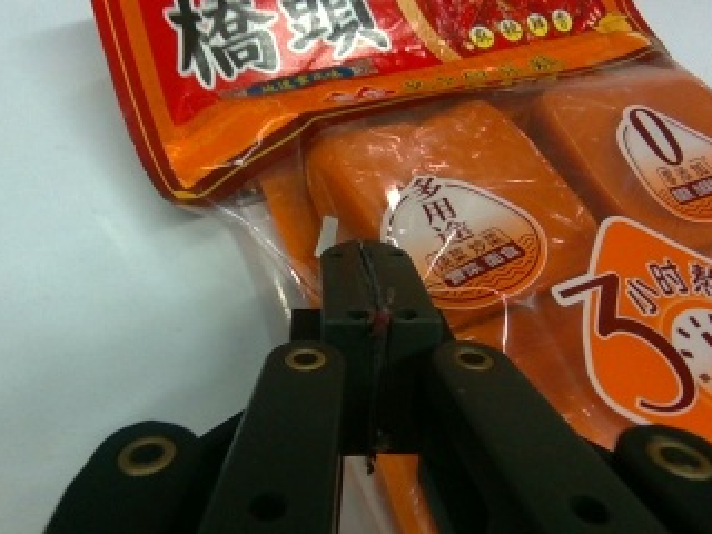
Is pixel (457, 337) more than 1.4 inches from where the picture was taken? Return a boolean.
true
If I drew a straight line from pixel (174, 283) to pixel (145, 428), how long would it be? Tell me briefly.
2.4 inches or so.
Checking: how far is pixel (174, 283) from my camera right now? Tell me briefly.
4.5 inches.
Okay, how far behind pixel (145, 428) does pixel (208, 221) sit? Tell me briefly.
Around 2.6 inches deeper.
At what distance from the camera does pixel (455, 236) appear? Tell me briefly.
Somewhere near 4.1 inches.
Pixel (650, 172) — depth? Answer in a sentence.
That's 4.9 inches.
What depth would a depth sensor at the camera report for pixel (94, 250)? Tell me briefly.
About 4.6 inches.
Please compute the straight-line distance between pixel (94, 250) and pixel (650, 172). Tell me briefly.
About 5.5 inches, straight-line.
